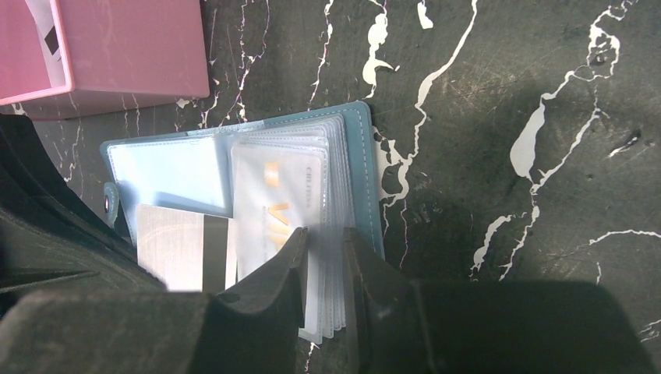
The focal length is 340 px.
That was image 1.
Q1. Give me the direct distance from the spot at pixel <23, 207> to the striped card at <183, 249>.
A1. Roughly 7.3 cm

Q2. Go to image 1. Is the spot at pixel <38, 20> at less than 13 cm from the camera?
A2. No

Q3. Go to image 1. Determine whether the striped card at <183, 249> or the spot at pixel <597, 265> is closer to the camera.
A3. The spot at pixel <597, 265>

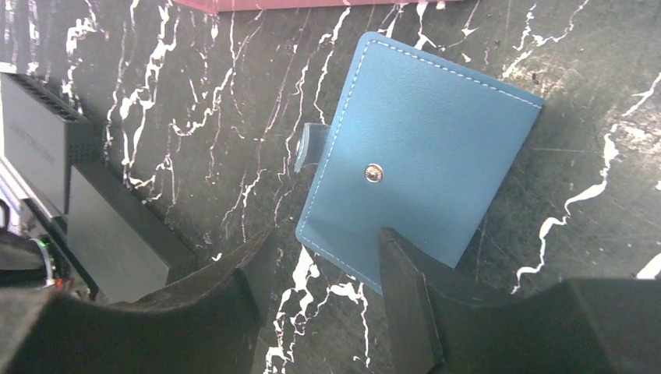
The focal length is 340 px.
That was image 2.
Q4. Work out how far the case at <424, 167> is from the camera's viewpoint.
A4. Roughly 13.6 cm

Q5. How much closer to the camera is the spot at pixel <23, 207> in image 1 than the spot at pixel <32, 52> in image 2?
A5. 22.0 cm

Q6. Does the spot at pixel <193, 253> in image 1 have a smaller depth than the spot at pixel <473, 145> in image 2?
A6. No

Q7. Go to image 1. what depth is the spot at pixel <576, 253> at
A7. Roughly 12.5 cm

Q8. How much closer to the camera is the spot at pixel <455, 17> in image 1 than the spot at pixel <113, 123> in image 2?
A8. 18.2 cm

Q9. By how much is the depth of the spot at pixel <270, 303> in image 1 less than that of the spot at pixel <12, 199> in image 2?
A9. 43.2 cm

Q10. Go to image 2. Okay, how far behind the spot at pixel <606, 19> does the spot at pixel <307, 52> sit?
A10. Roughly 6.8 cm

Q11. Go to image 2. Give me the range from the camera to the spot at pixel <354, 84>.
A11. Roughly 14.2 cm

